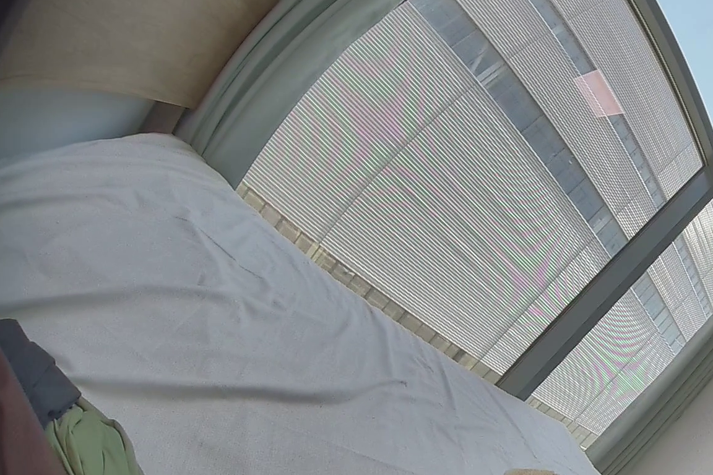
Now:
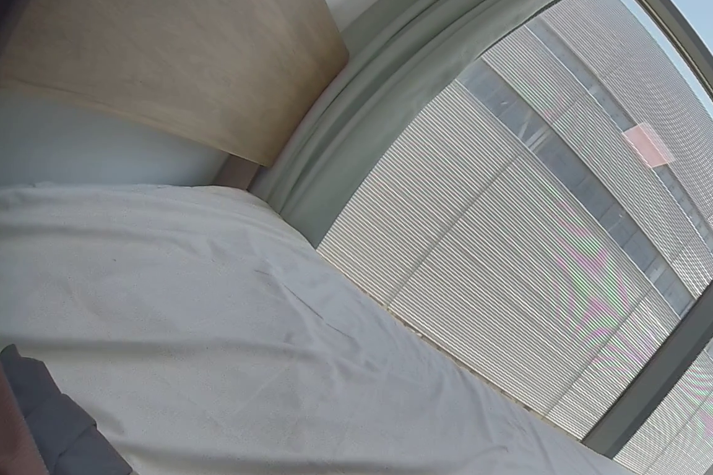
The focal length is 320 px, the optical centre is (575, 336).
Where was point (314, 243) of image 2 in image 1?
[235, 182]
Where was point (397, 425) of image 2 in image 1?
[297, 358]
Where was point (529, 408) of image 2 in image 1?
[445, 348]
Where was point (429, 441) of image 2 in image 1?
[326, 373]
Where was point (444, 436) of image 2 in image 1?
[343, 369]
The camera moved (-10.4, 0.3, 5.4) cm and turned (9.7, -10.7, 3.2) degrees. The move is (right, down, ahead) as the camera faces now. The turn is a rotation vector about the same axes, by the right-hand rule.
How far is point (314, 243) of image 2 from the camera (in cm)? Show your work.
Same point in image 1: (235, 182)
Lens distortion: too large to triangulate
Estimated depth ≈ 75.9 cm
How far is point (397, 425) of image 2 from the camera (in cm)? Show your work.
Same point in image 1: (297, 358)
Lens distortion: too large to triangulate
Estimated depth ≈ 45.8 cm
